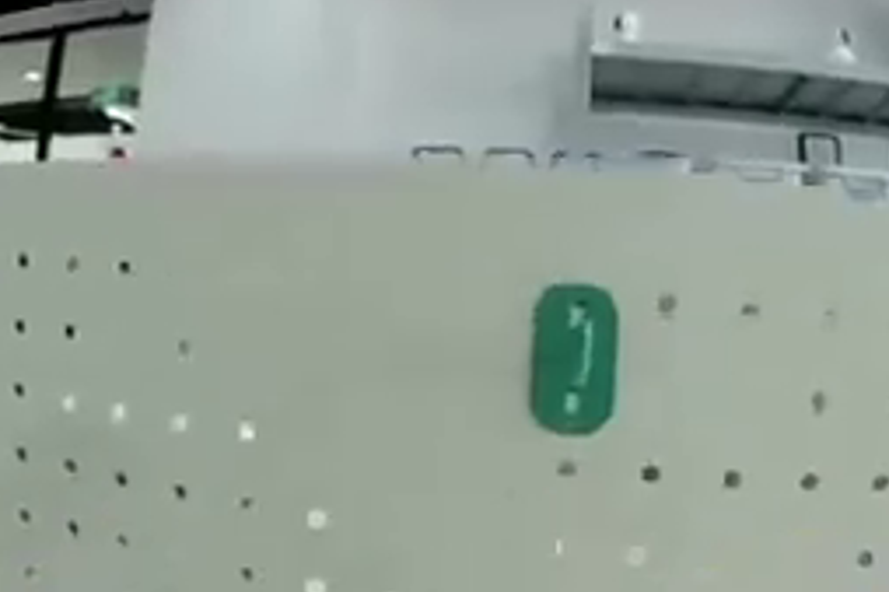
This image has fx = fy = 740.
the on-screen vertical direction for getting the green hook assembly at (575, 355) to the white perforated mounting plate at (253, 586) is down
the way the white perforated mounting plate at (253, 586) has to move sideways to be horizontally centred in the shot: right.
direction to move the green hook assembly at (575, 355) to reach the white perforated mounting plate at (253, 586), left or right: left
